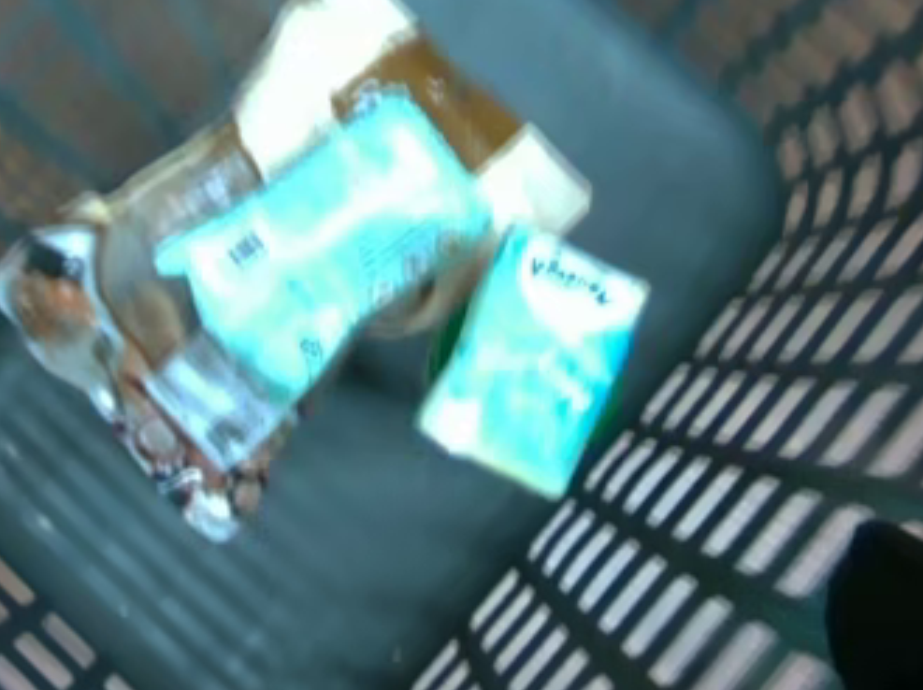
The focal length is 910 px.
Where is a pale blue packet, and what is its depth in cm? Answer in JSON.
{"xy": [315, 248], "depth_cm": 37.5}
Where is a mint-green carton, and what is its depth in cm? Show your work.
Pixel: (531, 366)
Edges: (489, 466), (588, 252)
Span in pixels = √((588 - 489)² + (466 - 252)²) = 236 px
Physical span ≈ 7.8 cm
Depth = focal length × physical span / span in pixels = 910 × 7.8 / 236 = 30.1 cm
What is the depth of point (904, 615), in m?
0.082
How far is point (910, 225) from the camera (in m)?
0.301
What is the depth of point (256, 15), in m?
0.404
